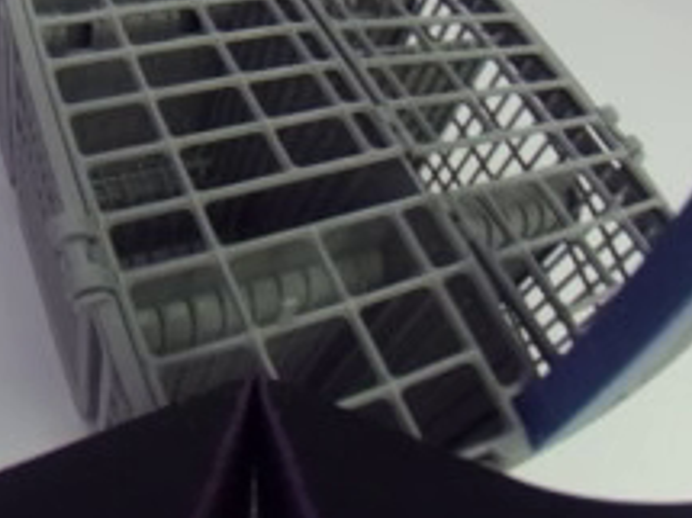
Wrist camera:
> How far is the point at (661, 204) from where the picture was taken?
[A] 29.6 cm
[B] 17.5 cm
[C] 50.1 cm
[B]
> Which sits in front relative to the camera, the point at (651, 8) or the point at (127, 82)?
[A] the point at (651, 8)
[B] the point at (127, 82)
[B]
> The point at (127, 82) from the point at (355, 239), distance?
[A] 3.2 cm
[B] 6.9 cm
[B]
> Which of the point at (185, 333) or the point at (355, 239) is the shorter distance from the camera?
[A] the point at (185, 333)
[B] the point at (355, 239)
[A]
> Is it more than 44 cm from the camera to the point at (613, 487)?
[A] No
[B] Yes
[A]
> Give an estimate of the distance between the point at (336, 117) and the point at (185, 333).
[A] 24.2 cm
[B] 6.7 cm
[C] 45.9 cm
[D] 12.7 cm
[B]
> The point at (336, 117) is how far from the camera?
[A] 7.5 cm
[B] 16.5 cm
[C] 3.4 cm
[B]
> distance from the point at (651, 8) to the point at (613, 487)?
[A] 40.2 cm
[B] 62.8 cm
[A]
